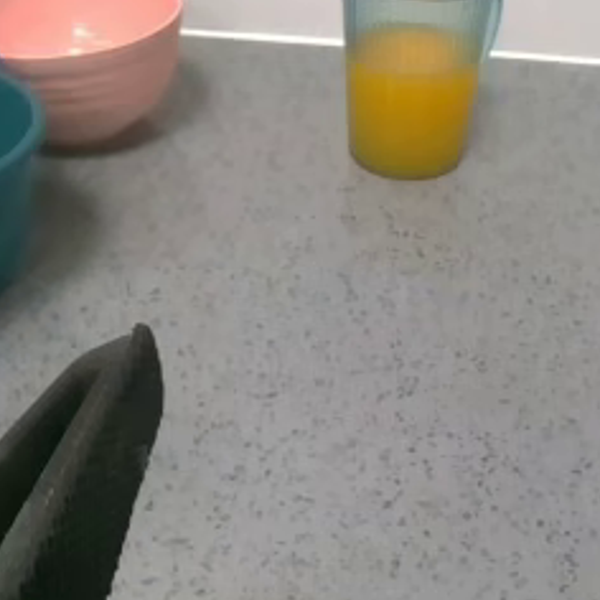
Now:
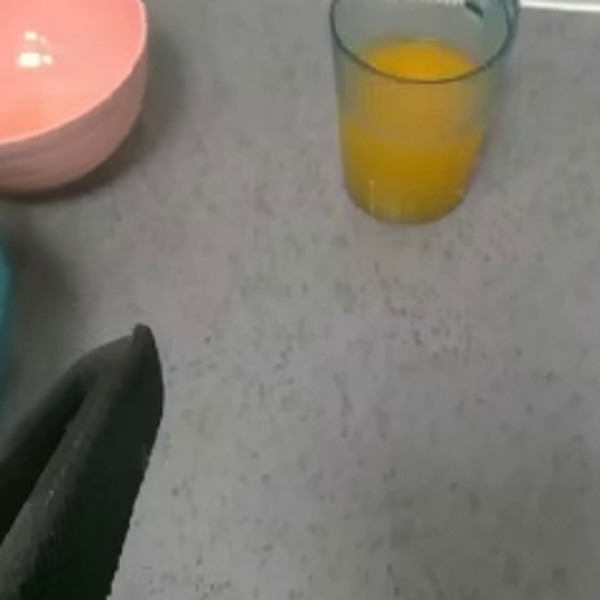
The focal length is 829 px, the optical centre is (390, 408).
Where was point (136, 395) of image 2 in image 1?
on the gripper
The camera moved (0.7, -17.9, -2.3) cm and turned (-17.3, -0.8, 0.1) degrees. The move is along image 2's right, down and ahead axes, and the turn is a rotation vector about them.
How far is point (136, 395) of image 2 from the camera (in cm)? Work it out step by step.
Same point in image 1: it moves with the camera, so can't triangulate
Depth by eye ≈ 11.2 cm
